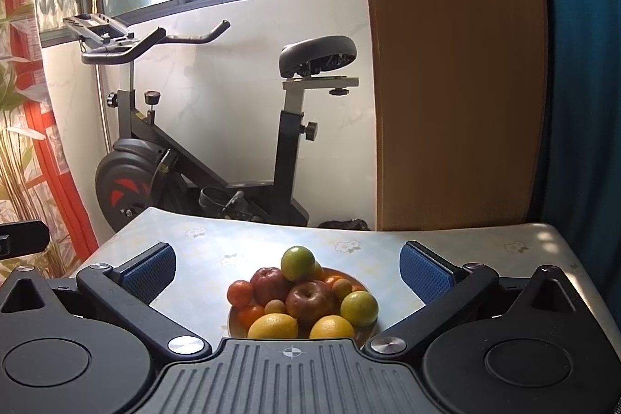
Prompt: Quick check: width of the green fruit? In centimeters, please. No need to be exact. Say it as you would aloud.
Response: Five centimetres.

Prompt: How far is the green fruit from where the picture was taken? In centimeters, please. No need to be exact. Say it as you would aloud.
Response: Forty-three centimetres.

